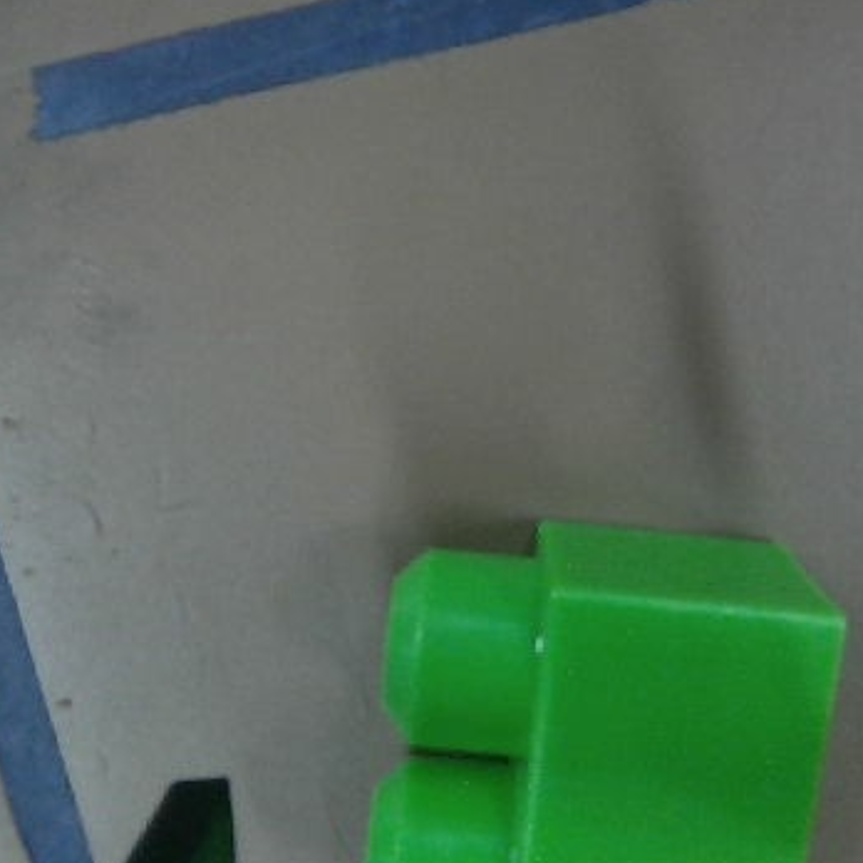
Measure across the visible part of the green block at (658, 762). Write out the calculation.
Physical size ≈ 5.3 cm
Edges: (408, 739), (818, 777)
Size in the image = √((818 − 408)² + (777 − 739)²) = 412 px
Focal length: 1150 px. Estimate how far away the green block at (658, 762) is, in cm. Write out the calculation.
Depth = focal length × physical size ÷ size in the image = 1150 × 5.3 ÷ 412 = 14.8 cm
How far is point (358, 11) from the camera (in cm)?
16.1
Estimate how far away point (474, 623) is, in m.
0.150
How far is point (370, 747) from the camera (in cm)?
18.0
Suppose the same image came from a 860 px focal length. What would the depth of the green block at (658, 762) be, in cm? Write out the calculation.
Depth = focal length × physical size ÷ size in the image = 860 × 5.3 ÷ 412 = 11.1 cm
